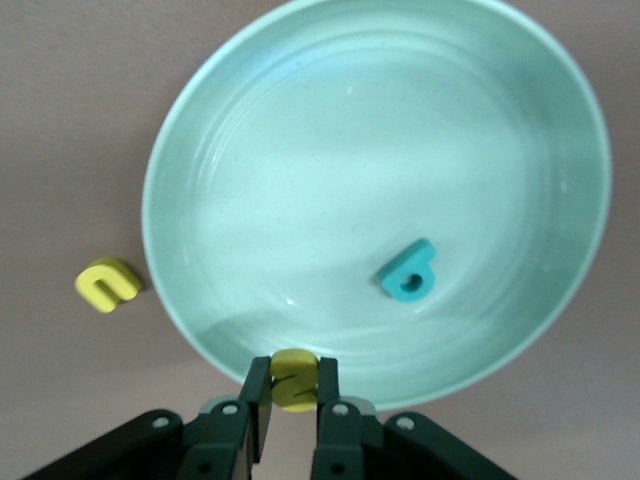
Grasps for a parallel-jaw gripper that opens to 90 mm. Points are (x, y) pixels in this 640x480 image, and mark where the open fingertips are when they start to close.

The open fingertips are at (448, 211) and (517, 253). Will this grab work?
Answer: No

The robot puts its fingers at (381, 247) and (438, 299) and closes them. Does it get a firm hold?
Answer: Yes

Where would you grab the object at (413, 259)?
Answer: [[385, 243], [441, 296]]

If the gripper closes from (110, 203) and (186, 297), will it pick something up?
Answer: No

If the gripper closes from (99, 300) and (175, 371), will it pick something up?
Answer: No

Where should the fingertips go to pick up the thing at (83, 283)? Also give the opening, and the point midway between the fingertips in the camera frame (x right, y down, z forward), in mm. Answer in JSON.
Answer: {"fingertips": [[98, 218], [117, 340]], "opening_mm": 72, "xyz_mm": [-107, 21, 193]}

